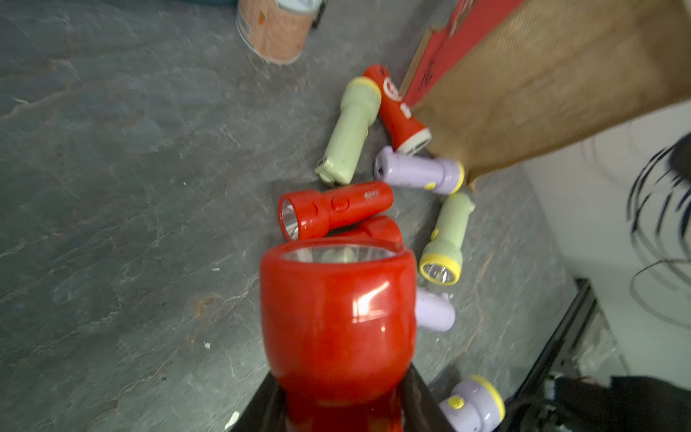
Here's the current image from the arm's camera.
Input: If the red flashlight at (313, 212) started tipping sideways toward the pale green flashlight at (442, 258), which side of the red flashlight at (313, 212), left or right as the camera sees it, would need a brace?
Output: Right.
Input: Which direction, left or right from the camera's perspective, does the red flashlight at (313, 212) travel if someone pushes it directly away from the pale green flashlight at (442, 258)?
Output: Left.
Input: By the rule that equal-sized things look smaller with distance, which of two equal-sized objects at these positions would seem smallest, the lilac flashlight at (437, 174) or the red flashlight at (313, 212)?
Output: The lilac flashlight.
